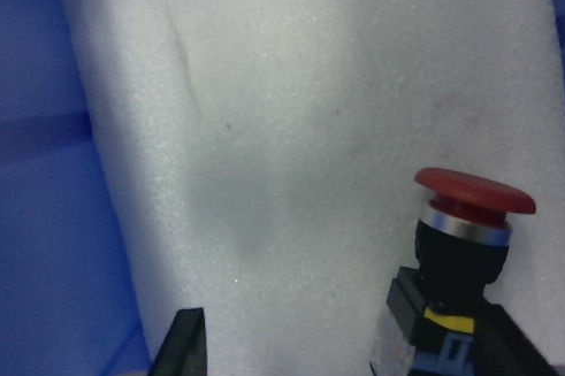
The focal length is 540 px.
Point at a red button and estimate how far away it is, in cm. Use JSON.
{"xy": [467, 197], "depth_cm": 16.9}
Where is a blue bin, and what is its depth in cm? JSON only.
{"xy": [32, 317], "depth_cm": 15.2}
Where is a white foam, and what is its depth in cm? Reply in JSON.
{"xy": [277, 68], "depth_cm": 20.3}
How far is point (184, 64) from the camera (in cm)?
20.4
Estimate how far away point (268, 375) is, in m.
0.218
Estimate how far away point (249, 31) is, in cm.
20.1
